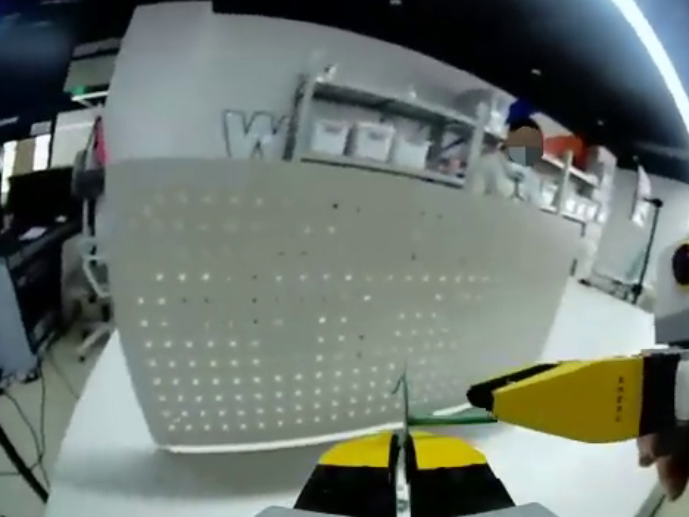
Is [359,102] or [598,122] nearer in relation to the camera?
[359,102]

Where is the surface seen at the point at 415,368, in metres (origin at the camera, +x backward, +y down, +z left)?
(-0.425, 0.160, -0.101)

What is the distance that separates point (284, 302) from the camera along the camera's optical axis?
334 mm

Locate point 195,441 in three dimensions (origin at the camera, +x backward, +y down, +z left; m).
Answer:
(-0.345, 0.241, 0.219)

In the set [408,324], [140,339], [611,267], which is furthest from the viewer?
[611,267]

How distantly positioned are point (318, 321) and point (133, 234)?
22.8 centimetres

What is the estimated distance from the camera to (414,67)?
8.952ft

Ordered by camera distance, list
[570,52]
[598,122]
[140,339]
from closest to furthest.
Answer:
[140,339]
[570,52]
[598,122]

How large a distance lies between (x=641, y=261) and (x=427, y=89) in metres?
2.560

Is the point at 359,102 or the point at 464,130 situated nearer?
the point at 359,102

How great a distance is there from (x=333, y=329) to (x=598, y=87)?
386.9cm

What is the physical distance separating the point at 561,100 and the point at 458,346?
3.984 m

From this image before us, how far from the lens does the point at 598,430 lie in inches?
2.29

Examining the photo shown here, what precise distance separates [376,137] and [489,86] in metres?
2.028

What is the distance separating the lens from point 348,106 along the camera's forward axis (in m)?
2.590

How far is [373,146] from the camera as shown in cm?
220.9

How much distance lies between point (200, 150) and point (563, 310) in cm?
281.2

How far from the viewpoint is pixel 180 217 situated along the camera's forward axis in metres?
0.275

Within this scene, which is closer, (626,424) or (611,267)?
(626,424)

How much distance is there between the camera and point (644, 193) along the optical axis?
1.339m

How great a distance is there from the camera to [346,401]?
40.2 centimetres

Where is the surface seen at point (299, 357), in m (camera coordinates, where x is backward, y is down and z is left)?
(-0.359, 0.116, 0.056)

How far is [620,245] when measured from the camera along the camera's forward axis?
11.672 ft
